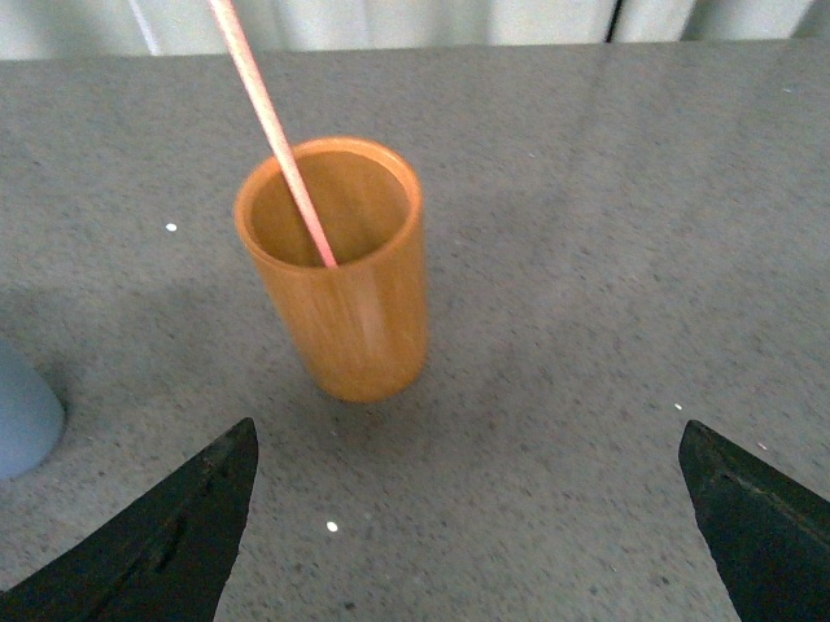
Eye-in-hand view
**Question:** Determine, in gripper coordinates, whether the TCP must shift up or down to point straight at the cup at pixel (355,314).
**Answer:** down

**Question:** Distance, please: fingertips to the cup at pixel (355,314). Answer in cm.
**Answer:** about 12 centimeters

